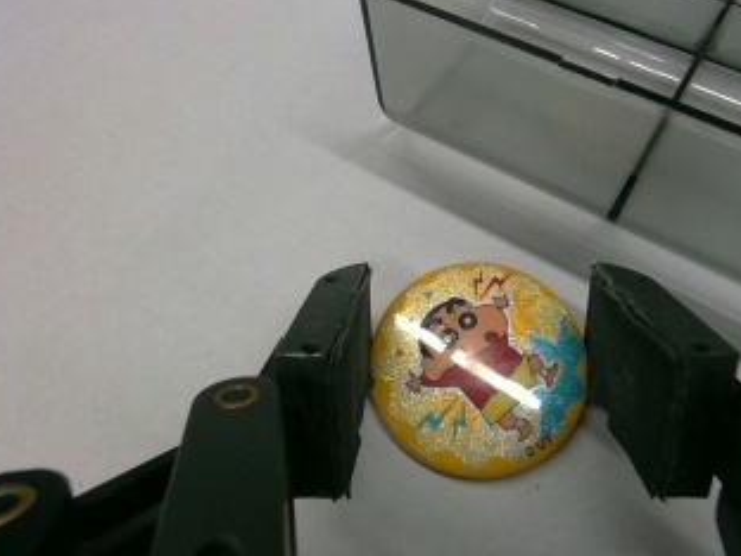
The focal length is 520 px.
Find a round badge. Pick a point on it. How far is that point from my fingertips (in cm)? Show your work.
Where the fingertips would meet: at (474, 310), depth ≈ 11.2 cm
Round badge: at (478, 350), depth ≈ 9.0 cm
Forward = object depth - fingertip depth = 9.0 - 11.2 = -2.2 cm
Right of the fingertips ≈ -0.1 cm
Down from the fingertips ≈ 0.5 cm
Total distance = √(forward² + right² + down²) = √((-2.2)² + (-0.1)² + 0.5²) = 2.3 cm
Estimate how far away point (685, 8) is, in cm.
13.8
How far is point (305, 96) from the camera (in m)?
0.14
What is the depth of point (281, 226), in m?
0.12
